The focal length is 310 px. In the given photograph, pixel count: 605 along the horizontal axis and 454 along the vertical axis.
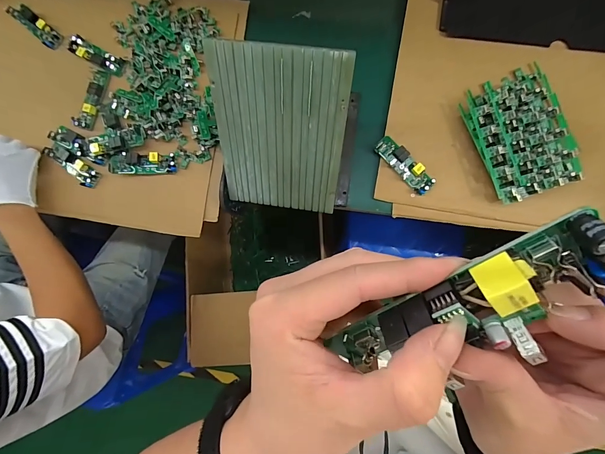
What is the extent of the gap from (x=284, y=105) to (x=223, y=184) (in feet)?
0.598

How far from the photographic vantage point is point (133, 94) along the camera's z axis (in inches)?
22.23

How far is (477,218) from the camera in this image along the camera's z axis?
511 millimetres

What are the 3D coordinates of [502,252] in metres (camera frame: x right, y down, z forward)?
(0.070, 0.009, 0.109)

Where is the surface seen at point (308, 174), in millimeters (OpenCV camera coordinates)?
(9, -81, 484)

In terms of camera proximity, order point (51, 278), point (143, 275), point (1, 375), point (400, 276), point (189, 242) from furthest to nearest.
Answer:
1. point (189, 242)
2. point (143, 275)
3. point (51, 278)
4. point (1, 375)
5. point (400, 276)

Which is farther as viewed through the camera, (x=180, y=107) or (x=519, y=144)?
(x=180, y=107)

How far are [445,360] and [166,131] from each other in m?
0.580

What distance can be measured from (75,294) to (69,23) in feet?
1.713

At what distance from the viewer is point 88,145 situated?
549 millimetres

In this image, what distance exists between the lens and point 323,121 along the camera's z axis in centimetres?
41.7

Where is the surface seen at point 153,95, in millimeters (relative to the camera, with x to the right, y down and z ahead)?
(-264, -235, 555)

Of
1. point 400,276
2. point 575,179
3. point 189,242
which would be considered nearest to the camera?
point 400,276

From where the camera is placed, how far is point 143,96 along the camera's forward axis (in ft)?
1.840

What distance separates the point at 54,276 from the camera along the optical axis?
1.672 feet

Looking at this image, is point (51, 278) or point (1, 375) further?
point (51, 278)

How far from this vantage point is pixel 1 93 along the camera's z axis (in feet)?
2.059

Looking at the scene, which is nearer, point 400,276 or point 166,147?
point 400,276

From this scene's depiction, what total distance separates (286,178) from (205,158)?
0.168 metres

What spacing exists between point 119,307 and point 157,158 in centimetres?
40.0

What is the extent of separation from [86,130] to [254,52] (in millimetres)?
405

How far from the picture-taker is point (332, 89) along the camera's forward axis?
38.3cm

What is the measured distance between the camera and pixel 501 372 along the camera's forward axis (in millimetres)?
114
